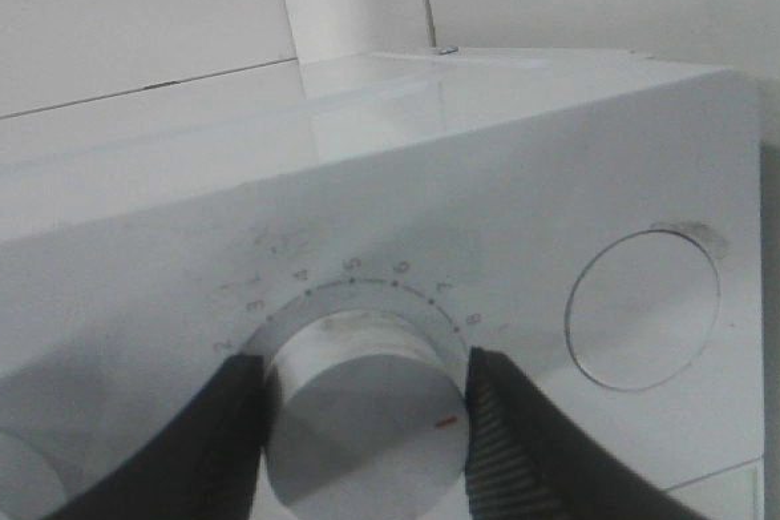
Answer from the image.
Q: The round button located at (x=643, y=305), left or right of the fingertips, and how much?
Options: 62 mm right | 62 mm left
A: 62 mm right
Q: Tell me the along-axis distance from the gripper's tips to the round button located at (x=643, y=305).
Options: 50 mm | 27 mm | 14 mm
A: 27 mm
